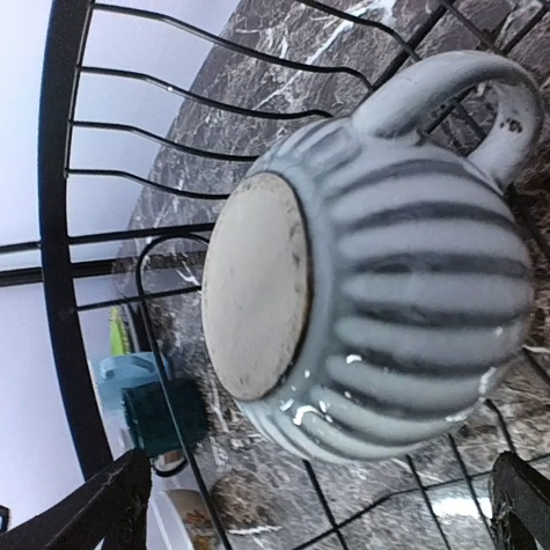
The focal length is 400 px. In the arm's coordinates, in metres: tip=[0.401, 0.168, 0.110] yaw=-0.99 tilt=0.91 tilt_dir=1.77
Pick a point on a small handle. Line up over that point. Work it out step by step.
Small handle: at (398, 107)
Where the gripper would land: (498, 376)
Offset right in the image ≈ 0.011 m (as if seen from straight overhead; perspective puts the point's pixel left of the landing spot)
Offset up in the image ≈ 0.090 m
Image right, in the arm's axes = (cos(yaw), sin(yaw)) = (cos(-0.99), sin(-0.99)) = (0.549, -0.836)
Image up, in the arm's axes = (-sin(yaw), cos(yaw)) = (0.836, 0.549)
Move = offset right * image right + offset up * image up = 0.011 * (0.549, -0.836) + 0.090 * (0.836, 0.549) = (0.081, 0.040) m
New position = tip + move = (0.401, 0.168) + (0.081, 0.040) = (0.482, 0.208) m
Length of the move = sqrt(0.081^2 + 0.040^2) = 0.090 m
Lined up before moving (within 0.02 m)? 0.090 >= 0.02, so no
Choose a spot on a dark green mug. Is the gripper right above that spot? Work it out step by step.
Dark green mug: at (152, 429)
Where the gripper would land: (498, 376)
Offset right in the image ≈ -0.325 m
Offset up in the image ≈ -0.151 m
Image right, in the arm's axes = (cos(yaw), sin(yaw)) = (cos(-0.99), sin(-0.99)) = (0.549, -0.836)
Image up, in the arm's axes = (-sin(yaw), cos(yaw)) = (0.836, 0.549)
Move = offset right * image right + offset up * image up = -0.325 * (0.549, -0.836) + (-0.151) * (0.836, 0.549) = (-0.305, 0.189) m
New position = tip + move = (0.401, 0.168) + (-0.305, 0.189) = (0.096, 0.357) m
Length of the move = sqrt((-0.305)^2 + 0.189^2) = 0.359 m
Lined up (within 0.02 m)? 0.359 >= 0.02, so no
